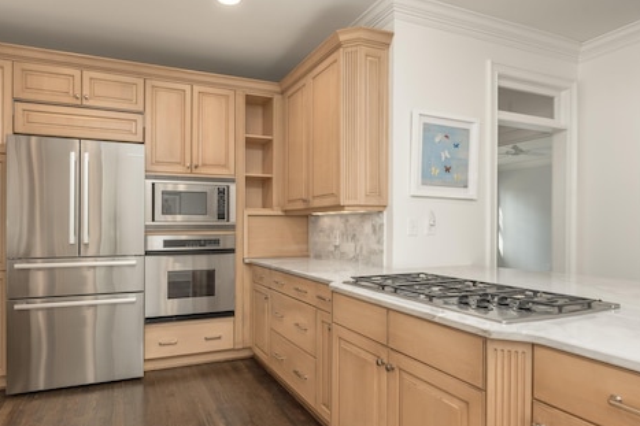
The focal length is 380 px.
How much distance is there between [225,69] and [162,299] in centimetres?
232

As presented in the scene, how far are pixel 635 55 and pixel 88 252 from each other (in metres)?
4.42

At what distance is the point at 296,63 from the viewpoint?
12.4 ft

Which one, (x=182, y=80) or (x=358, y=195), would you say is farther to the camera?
(x=182, y=80)

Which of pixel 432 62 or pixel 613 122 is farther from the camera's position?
pixel 613 122

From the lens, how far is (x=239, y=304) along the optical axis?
340cm

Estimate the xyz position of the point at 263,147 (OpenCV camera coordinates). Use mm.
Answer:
(-601, -669, 3952)

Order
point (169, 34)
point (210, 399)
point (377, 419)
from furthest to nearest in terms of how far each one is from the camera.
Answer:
point (169, 34) > point (210, 399) > point (377, 419)

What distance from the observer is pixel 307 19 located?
116 inches

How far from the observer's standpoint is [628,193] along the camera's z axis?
326cm

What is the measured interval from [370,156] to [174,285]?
6.28 feet

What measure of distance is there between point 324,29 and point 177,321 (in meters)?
2.67

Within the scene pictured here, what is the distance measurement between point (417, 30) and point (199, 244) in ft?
7.64

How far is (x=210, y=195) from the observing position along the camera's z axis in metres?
3.31

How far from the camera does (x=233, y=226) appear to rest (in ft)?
11.2

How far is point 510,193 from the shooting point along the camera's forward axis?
6.84 meters

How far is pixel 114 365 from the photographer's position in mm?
2768

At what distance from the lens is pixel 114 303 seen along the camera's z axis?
9.19ft

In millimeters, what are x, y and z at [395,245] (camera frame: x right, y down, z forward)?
(494, 232, 2670)

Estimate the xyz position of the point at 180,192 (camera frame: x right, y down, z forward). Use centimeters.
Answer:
(-122, -17, 319)

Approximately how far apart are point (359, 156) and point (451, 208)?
0.80m

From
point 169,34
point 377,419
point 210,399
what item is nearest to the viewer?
point 377,419
